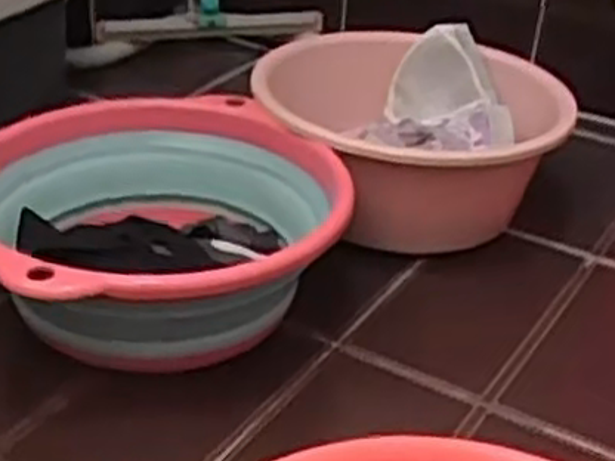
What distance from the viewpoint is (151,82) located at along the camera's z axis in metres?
1.539

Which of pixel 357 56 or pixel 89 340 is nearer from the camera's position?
pixel 89 340

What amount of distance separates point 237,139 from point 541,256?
0.348 m

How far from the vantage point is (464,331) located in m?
0.999

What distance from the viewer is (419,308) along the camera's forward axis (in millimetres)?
1014

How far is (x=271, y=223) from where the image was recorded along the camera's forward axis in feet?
3.440

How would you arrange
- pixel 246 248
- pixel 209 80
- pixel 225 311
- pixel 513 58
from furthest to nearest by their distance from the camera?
pixel 209 80
pixel 513 58
pixel 246 248
pixel 225 311

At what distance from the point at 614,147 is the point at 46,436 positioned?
2.766 feet

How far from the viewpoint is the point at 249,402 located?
912 mm

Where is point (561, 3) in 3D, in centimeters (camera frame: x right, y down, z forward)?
(29.6, -26.5, 122.8)

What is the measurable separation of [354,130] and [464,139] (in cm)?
19.0

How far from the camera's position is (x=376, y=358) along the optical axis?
96.1 centimetres

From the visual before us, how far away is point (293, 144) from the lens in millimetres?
1036

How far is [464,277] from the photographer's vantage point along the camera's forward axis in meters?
1.071

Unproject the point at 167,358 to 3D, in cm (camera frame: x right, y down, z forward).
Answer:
(-11.9, 10.9, 87.1)

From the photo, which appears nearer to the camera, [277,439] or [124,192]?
[277,439]

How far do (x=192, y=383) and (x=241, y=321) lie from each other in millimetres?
81

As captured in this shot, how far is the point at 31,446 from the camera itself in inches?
33.63

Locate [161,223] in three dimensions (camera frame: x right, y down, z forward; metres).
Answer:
(-0.153, -0.007, 1.081)

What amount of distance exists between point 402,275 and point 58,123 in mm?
383

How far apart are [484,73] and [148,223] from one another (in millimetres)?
433

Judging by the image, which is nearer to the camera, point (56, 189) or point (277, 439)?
point (277, 439)

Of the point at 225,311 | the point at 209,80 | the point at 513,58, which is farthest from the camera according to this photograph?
the point at 209,80
